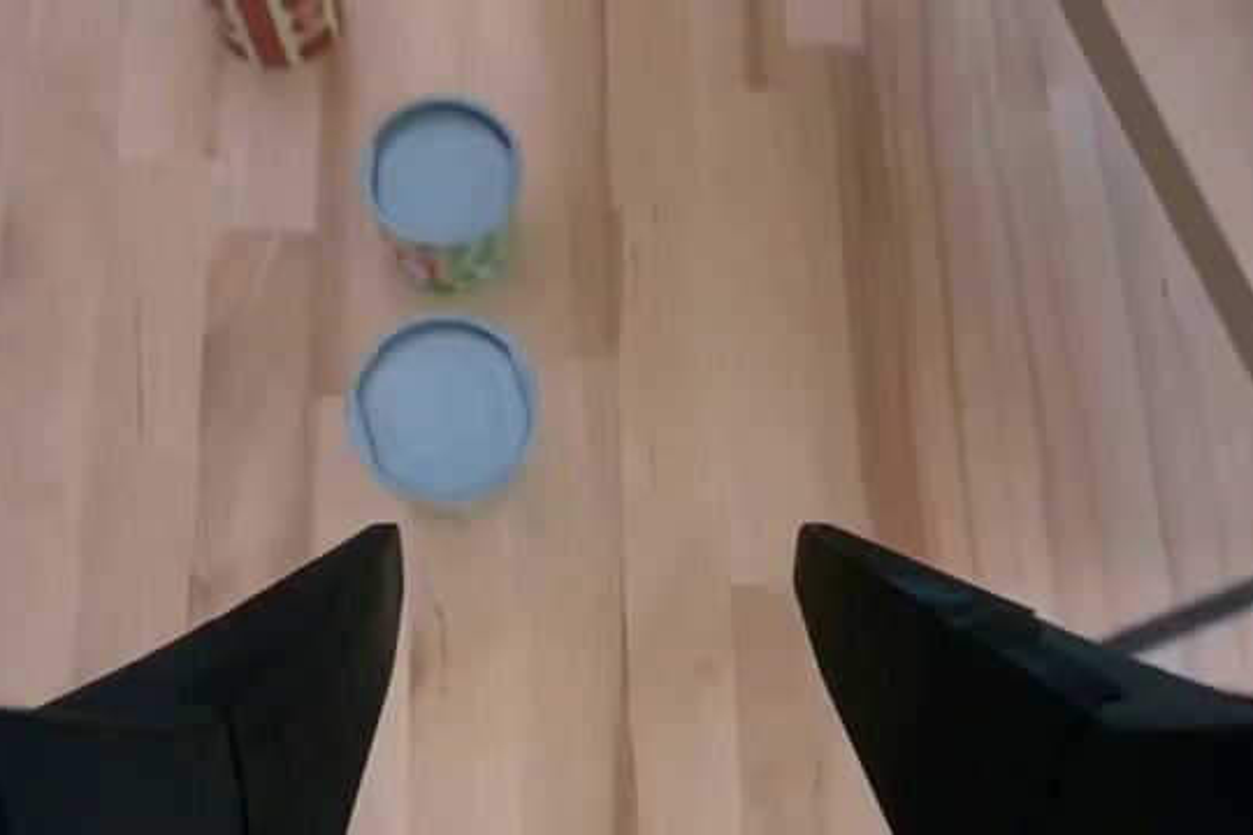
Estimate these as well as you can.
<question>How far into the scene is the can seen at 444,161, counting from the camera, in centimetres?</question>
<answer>30.0</answer>
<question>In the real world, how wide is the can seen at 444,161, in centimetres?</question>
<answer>6.0</answer>
